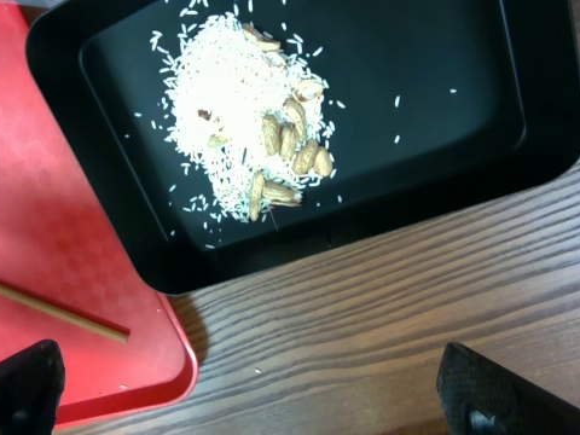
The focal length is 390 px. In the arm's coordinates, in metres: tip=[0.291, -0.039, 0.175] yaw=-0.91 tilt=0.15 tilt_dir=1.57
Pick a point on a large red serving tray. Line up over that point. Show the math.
Large red serving tray: at (29, 235)
Where the gripper would land: (284, 180)
Offset right in the picture ≈ -0.205 m
Offset up in the picture ≈ -0.053 m
Picture right, in the arm's axes = (cos(yaw), sin(yaw)) = (cos(-0.91), sin(-0.91)) = (0.614, -0.790)
Picture up, in the arm's axes = (-sin(yaw), cos(yaw)) = (0.790, 0.614)
Move = offset right × picture right + offset up × picture up = -0.205 × (0.614, -0.790) + (-0.053) × (0.790, 0.614) = (-0.168, 0.129) m
New position = tip + move = (0.291, -0.039) + (-0.168, 0.129) = (0.123, 0.090) m
Length of the move = √((-0.168)² + 0.129²) = 0.212 m
Lined up before moving (within 0.02 m)? 0.212 ≥ 0.02, so no
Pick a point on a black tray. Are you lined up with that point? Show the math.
Black tray: at (493, 137)
Where the gripper would land: (284, 180)
Offset right in the picture ≈ 0.128 m
Offset up in the picture ≈ 0.032 m
Picture right, in the arm's axes = (cos(yaw), sin(yaw)) = (cos(-0.91), sin(-0.91)) = (0.614, -0.790)
Picture up, in the arm's axes = (-sin(yaw), cos(yaw)) = (0.790, 0.614)
Move = offset right × picture right + offset up × picture up = 0.128 × (0.614, -0.790) + 0.032 × (0.790, 0.614) = (0.104, -0.081) m
New position = tip + move = (0.291, -0.039) + (0.104, -0.081) = (0.395, -0.120) m
Length of the move = √(0.104² + (-0.081)²) = 0.132 m
Lined up (within 0.02 m)? 0.132 ≥ 0.02, so no
